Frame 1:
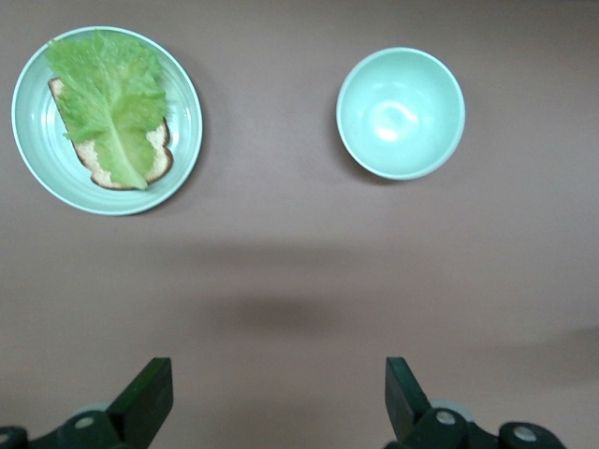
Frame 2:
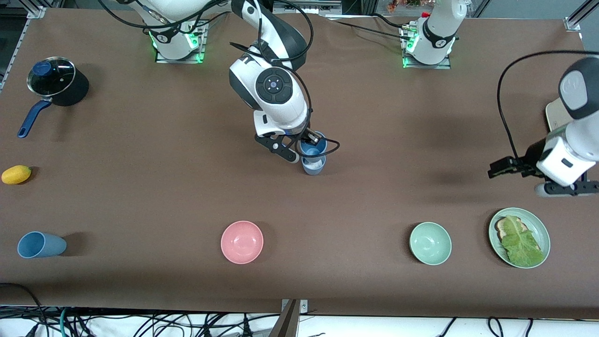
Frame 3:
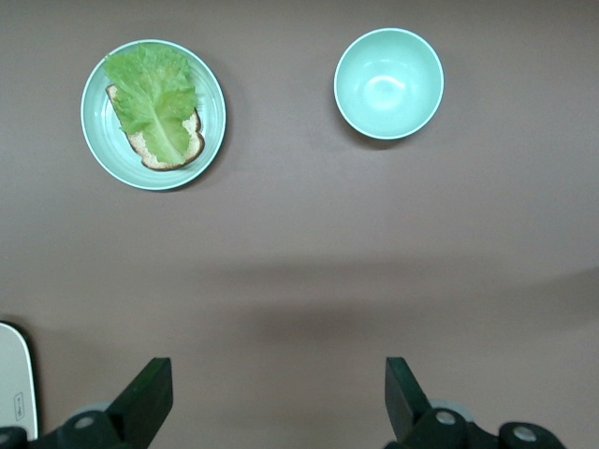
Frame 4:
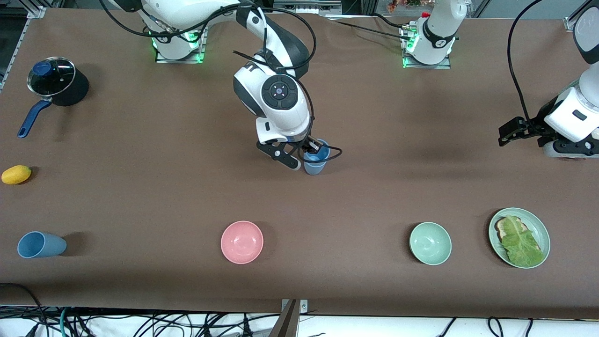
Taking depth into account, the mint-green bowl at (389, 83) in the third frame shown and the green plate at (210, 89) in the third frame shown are 241mm apart.
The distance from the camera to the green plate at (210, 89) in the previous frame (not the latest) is 493mm.
